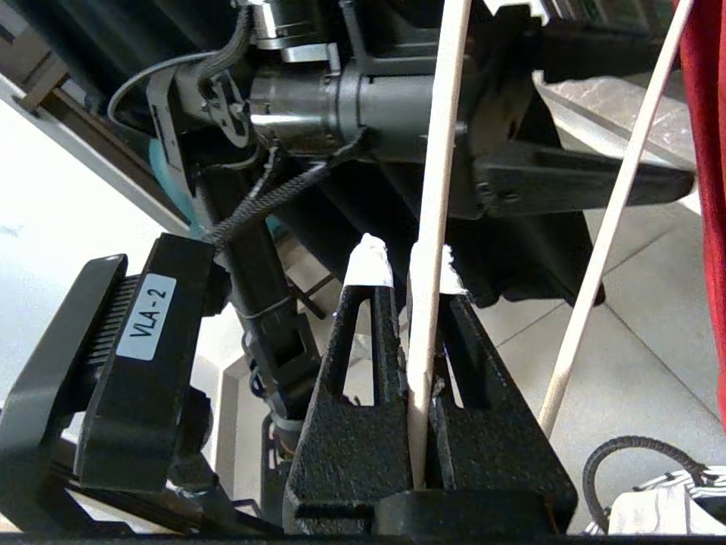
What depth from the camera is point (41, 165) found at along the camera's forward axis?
1236mm

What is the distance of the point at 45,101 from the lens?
1.17 meters

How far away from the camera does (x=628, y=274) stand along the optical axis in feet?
3.86

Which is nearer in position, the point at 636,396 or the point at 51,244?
the point at 636,396

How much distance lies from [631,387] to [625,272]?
312 mm

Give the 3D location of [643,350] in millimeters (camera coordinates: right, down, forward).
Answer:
(592, 165, 1032)

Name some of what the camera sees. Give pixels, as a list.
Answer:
- cream-white wire hanger (434, 190)

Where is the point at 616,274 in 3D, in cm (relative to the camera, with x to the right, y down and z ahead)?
(61.8, 0.4, 119.5)

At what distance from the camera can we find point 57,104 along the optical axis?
118.2 cm

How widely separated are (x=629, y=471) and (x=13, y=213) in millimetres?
1542

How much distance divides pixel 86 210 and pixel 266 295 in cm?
103.1

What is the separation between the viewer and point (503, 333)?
129.0cm

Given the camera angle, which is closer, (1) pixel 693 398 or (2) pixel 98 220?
(1) pixel 693 398

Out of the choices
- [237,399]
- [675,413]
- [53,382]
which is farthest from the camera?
[237,399]

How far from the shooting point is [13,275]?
4.100 ft

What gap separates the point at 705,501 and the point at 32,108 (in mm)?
1476

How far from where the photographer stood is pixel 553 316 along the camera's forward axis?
122.6 cm

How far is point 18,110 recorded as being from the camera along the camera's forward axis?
116.2 centimetres
